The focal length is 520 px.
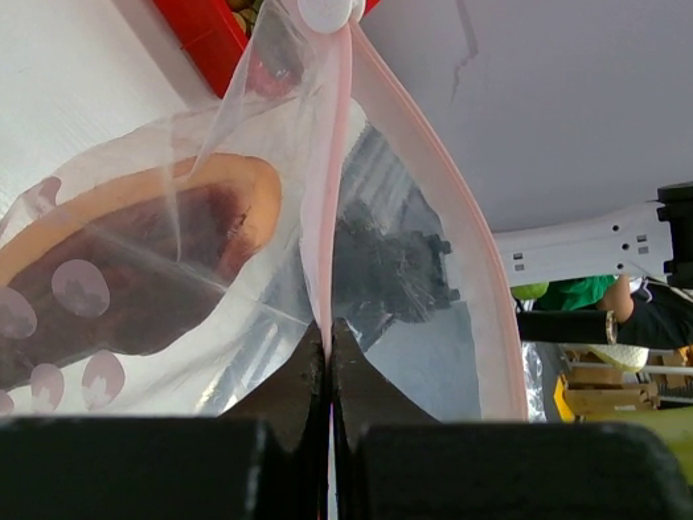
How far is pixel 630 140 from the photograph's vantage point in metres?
0.681

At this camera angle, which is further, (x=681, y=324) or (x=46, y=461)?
(x=681, y=324)

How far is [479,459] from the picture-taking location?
0.033 m

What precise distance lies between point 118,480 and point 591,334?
104.6cm

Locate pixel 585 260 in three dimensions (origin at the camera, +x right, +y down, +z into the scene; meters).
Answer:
(0.217, 0.000, 0.474)

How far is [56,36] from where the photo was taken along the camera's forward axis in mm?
374

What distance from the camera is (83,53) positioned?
0.390 meters

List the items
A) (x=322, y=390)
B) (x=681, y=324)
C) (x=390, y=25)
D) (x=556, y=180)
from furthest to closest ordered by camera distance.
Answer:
(x=681, y=324), (x=556, y=180), (x=390, y=25), (x=322, y=390)

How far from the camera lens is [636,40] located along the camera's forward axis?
0.594 meters

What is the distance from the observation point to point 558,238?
18.88 inches

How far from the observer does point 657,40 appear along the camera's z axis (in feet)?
1.924

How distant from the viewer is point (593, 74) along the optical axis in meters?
0.640

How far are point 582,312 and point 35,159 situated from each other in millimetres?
924

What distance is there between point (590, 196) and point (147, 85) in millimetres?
626

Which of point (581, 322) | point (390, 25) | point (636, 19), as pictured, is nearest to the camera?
point (636, 19)

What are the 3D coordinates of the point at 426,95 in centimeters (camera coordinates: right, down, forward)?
(11.5, -23.6, 74.9)

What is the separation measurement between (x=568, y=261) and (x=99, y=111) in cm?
42.1

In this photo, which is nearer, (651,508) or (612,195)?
(651,508)

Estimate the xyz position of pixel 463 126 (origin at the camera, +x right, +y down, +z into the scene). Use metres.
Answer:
(0.171, -0.195, 0.762)

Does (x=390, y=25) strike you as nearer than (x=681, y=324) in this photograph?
Yes

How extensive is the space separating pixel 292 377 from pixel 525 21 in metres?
0.651

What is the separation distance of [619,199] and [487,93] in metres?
0.249

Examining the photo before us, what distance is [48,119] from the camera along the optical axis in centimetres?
36.5
